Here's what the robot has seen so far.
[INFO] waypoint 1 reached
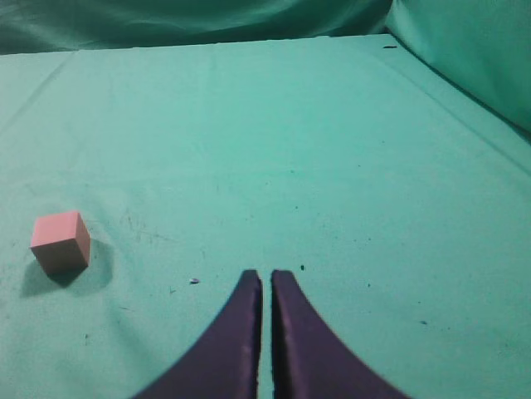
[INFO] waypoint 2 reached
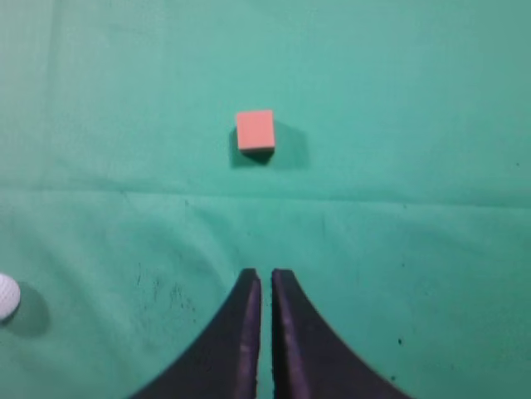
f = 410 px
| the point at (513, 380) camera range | 340 mm |
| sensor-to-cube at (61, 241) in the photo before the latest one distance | 284 mm |
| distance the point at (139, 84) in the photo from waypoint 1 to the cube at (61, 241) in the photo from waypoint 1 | 323 mm |
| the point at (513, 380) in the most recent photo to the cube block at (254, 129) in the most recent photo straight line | 300 mm |
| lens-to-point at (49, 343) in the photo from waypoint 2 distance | 355 mm |
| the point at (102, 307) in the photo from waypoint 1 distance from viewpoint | 274 mm |
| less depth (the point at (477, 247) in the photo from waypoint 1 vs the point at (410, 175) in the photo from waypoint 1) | the point at (477, 247) in the photo from waypoint 1 |
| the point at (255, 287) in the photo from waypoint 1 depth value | 103 mm |
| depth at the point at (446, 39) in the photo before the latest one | 515 mm |
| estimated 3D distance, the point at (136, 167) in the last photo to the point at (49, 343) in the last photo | 169 mm |
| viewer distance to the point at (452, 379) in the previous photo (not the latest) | 226 mm |
